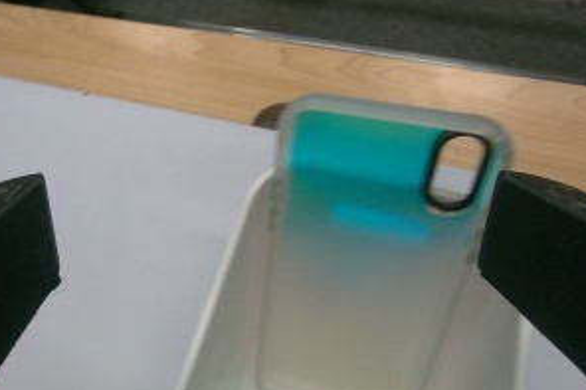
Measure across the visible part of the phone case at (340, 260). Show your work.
Actual span ≈ 6.9 cm
Endpoints: (271, 251), (463, 277)
Span in pixels = √((463 - 271)² + (277 - 251)²) = 194 px
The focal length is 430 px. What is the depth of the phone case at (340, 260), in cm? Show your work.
Depth = focal length × actual span / span in pixels = 430 × 6.9 / 194 = 15.3 cm
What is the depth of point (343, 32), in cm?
123.8
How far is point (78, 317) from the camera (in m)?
0.248
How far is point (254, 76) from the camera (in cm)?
34.7
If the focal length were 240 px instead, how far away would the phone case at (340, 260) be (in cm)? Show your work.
Depth = focal length × actual span / span in pixels = 240 × 6.9 / 194 = 8.5 cm
